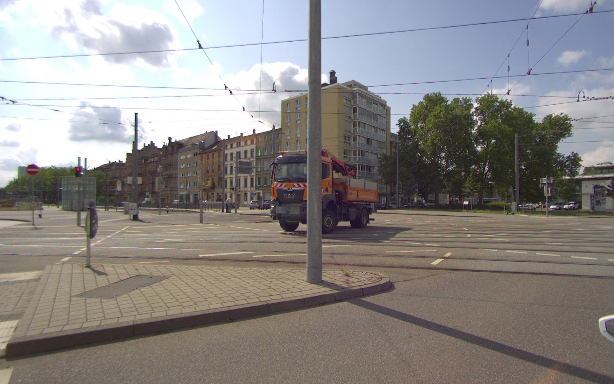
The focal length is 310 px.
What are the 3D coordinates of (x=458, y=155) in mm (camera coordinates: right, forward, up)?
(24483, 51695, 6215)

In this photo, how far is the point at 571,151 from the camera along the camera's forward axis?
56.4 metres

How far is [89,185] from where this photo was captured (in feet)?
135

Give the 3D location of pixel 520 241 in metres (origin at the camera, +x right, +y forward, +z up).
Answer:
(7.24, 10.81, -1.54)

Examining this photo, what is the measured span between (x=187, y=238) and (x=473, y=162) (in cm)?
5386

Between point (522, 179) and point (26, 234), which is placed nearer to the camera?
point (26, 234)

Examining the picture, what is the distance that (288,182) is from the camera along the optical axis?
13765mm

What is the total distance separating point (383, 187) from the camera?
227ft

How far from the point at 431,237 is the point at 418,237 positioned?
18.9 inches

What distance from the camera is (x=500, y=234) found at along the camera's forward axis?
517 inches

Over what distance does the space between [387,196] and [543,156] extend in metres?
30.1

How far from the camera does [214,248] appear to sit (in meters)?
8.88

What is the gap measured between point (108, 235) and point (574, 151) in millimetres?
71092

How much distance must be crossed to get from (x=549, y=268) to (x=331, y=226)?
28.3 ft

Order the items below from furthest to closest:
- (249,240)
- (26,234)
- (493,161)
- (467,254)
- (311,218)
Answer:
(493,161) > (26,234) > (249,240) > (467,254) > (311,218)

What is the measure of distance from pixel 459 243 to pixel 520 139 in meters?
51.0

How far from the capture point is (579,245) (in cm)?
988

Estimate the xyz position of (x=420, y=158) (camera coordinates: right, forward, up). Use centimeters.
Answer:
(2042, 5798, 632)

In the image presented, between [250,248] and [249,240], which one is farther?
[249,240]

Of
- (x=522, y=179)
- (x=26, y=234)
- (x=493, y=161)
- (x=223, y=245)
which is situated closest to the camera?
(x=223, y=245)

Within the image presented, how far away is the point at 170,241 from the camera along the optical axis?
403 inches

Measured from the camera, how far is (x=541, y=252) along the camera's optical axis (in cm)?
829

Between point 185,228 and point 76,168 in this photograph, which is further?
point 76,168
